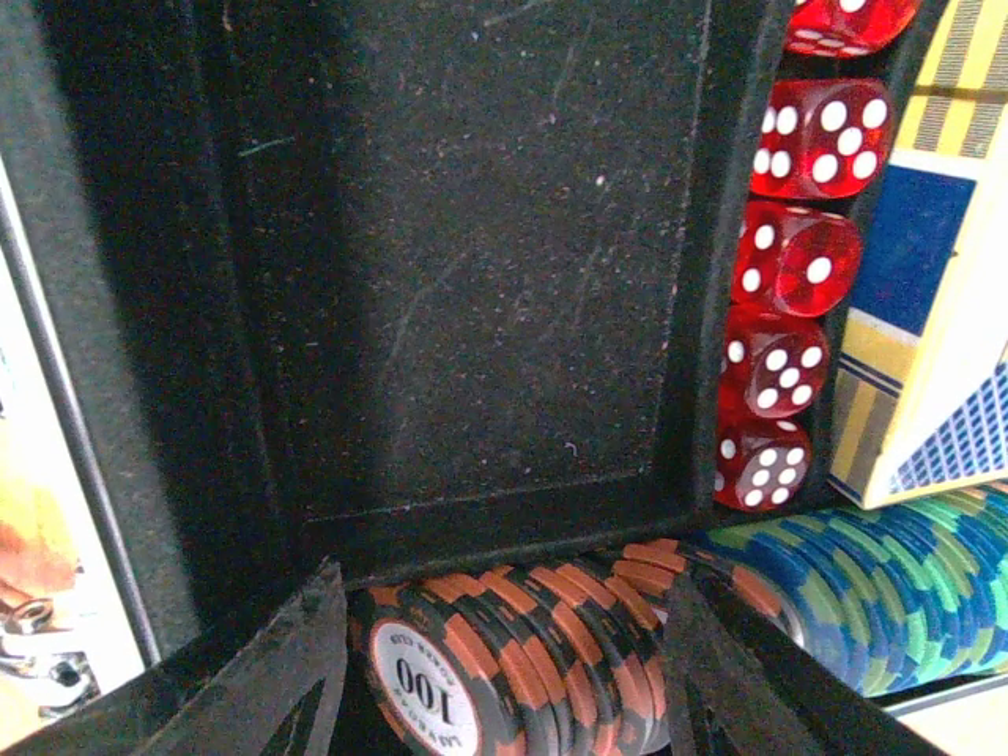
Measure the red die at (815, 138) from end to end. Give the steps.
Actual size ≈ 2.1 cm
Edge pixels: (761, 138), (890, 138)
Size in pixels = 890 − 761 = 129 px
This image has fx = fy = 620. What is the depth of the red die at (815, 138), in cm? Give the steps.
Distance from the camera = focal length × actual size / size in pixels = 620 × 2.1 / 129 = 10.1 cm
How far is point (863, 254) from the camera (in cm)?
10.9
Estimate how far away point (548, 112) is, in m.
0.092
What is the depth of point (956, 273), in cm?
9.6
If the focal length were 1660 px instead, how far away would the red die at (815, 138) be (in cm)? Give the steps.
Distance from the camera = focal length × actual size / size in pixels = 1660 × 2.1 / 129 = 27.0 cm
